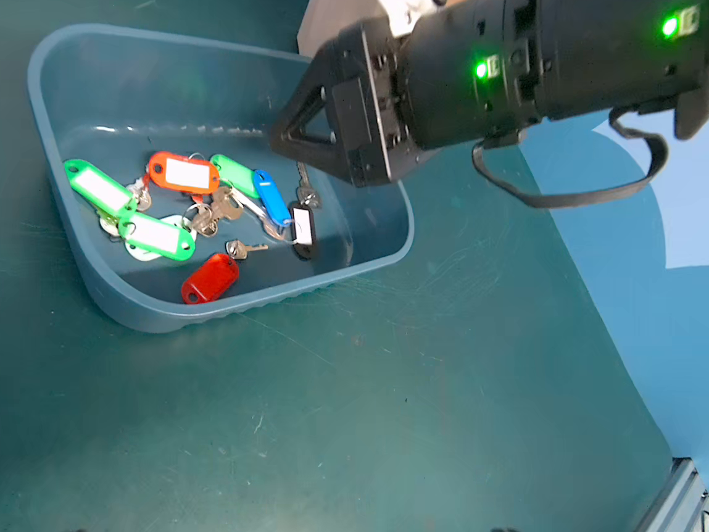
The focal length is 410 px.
Give the 3D distance separating point (420,306) and point (215,15). Answer in m.
0.305m
Point (561,89) vs point (227,107): is the first one nearer the camera?
yes
Point (227,107) and point (561,89): distance (m)?
0.222m
Please determine how far apart point (329,518) and point (126,157) are. Answer in m.
0.260m
Is point (420,306) located more distant from the camera compared to point (329,518)?
yes
